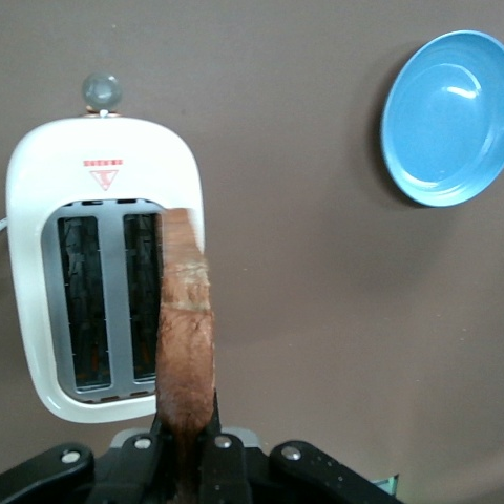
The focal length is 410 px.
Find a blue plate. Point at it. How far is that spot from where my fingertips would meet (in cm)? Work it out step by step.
Where the fingertips would meet: at (190, 410), depth ~ 16.4 cm
Blue plate: at (456, 100), depth ~ 49.0 cm
Ahead = object depth - fingertip depth = 49.0 - 16.4 = 32.6 cm
Right of the fingertips ~ 30.3 cm
Down from the fingertips ~ -25.2 cm
Total distance = sqrt(ahead**2 + right**2 + down**2) = sqrt(32.6**2 + 30.3**2 + (-25.2)**2) = 51.1 cm
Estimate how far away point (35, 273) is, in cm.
25.9
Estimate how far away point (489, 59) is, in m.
0.475
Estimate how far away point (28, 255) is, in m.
0.256
